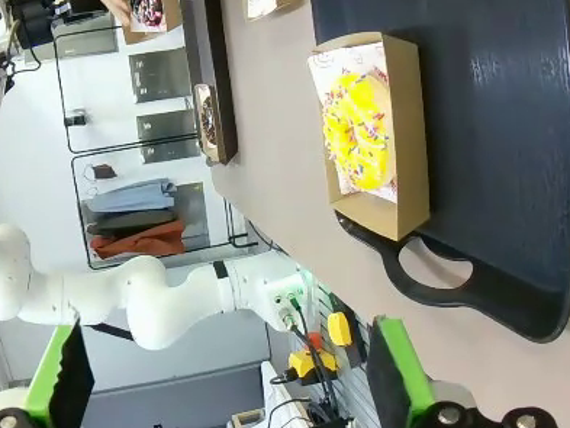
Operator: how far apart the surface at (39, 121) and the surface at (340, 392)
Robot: ~388.9 centimetres
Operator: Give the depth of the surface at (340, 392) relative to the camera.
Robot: ~104.7 centimetres
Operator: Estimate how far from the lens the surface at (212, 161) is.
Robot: ~108.7 centimetres
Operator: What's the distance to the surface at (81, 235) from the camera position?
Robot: ~430.3 centimetres
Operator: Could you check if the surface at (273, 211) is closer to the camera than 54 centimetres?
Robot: no
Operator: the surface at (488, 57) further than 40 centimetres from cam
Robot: no
